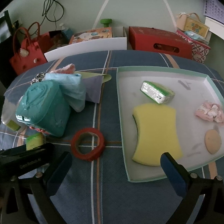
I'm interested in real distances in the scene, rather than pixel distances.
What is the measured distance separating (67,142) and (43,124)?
61 mm

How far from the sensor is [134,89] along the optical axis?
22.6cm

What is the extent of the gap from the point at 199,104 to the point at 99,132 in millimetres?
241

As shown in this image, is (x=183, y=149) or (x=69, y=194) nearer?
(x=69, y=194)

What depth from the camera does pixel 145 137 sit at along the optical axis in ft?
0.457

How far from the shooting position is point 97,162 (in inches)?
6.09

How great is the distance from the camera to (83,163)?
15.5 cm

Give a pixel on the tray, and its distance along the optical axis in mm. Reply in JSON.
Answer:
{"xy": [158, 69], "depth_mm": 235}

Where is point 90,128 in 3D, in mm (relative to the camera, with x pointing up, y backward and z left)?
(-28, -173, 36)

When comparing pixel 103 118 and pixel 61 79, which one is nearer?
pixel 61 79

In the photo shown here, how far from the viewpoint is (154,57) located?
0.322 m

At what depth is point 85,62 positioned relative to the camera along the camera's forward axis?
0.325 metres

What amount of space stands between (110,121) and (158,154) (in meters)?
0.102

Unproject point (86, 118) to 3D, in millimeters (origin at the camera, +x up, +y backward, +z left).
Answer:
(-13, -201, 49)

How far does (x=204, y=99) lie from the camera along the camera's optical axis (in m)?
0.200

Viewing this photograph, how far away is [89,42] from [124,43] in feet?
0.497

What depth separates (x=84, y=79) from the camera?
217mm

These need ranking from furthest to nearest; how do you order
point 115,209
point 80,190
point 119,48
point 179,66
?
point 119,48, point 179,66, point 80,190, point 115,209
